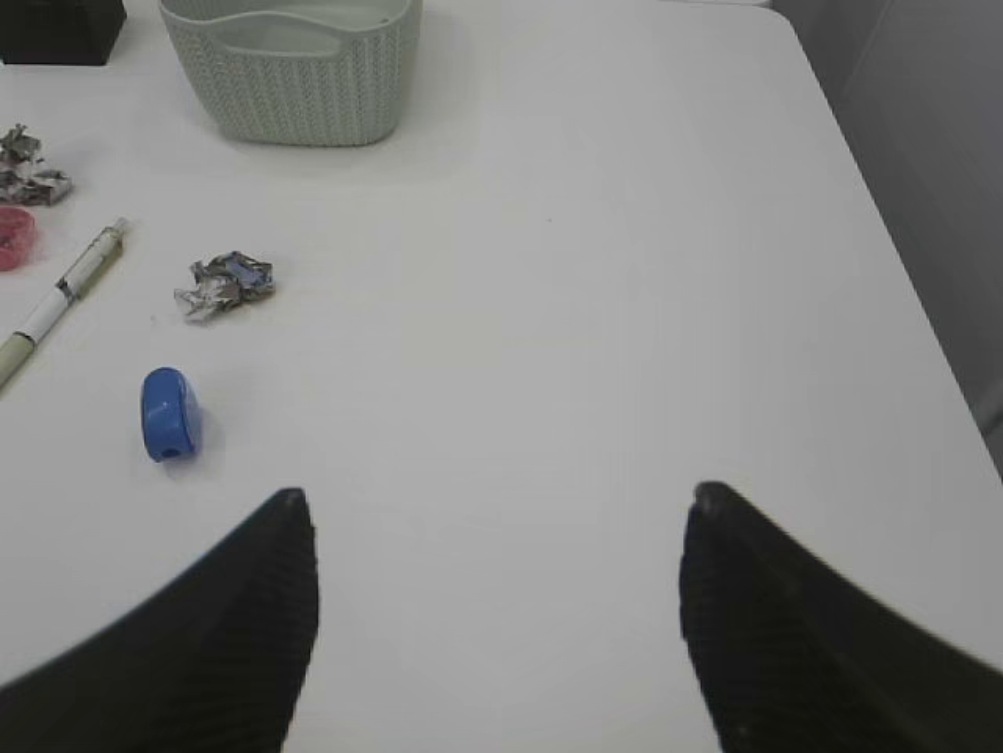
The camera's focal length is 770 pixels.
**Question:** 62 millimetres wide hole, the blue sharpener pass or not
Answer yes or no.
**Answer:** yes

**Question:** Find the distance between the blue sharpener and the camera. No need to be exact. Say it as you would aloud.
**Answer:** three hundred forty-eight millimetres

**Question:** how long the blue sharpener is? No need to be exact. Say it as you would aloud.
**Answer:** forty-three millimetres

